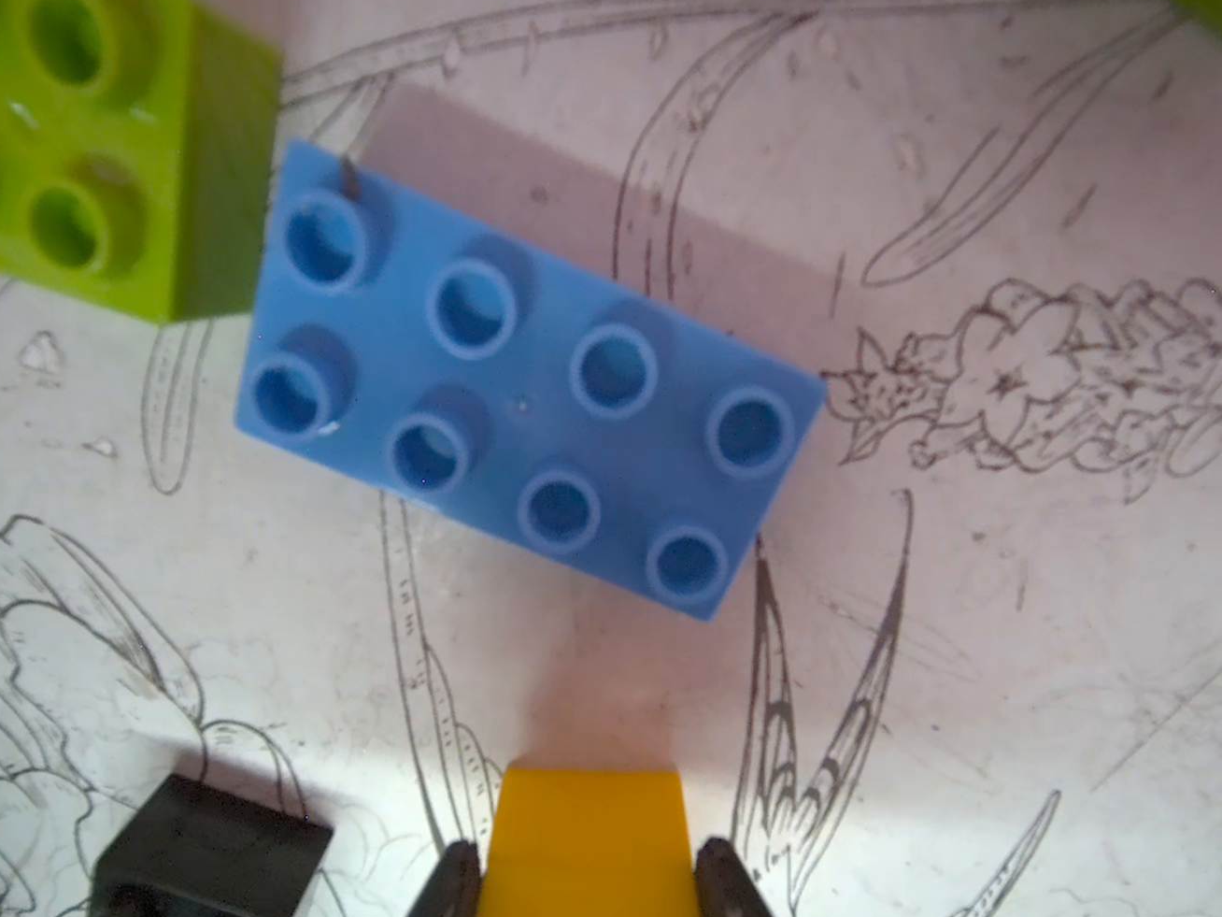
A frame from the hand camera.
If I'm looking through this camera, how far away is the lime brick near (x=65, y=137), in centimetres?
approximately 6.5 cm
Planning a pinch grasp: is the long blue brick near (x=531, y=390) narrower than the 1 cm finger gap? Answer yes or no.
no
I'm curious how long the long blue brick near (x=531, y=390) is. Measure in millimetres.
approximately 63 mm
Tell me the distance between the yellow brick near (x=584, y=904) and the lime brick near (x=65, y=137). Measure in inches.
approximately 4.1 in
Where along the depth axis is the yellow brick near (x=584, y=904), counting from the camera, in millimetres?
approximately 86 mm
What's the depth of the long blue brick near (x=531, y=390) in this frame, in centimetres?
approximately 7.2 cm
